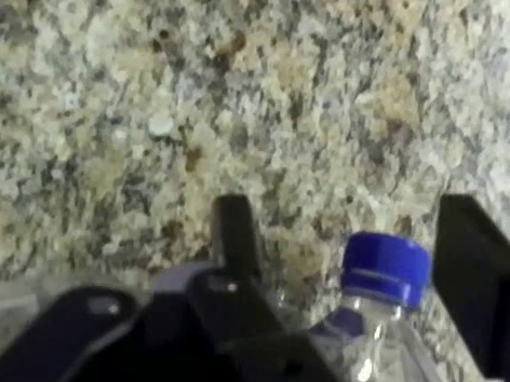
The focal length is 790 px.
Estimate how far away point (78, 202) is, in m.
0.290
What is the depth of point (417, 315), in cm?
32.3
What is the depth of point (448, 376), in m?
0.324
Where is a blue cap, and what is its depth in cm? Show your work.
Location: (384, 274)
Edge pixels: (379, 298), (393, 235)
Span in pixels = √((393 - 379)² + (298 - 235)²) = 65 px
Physical span ≈ 2.2 cm
Distance = focal length × physical span / span in pixels = 790 × 2.2 / 65 = 26.7 cm
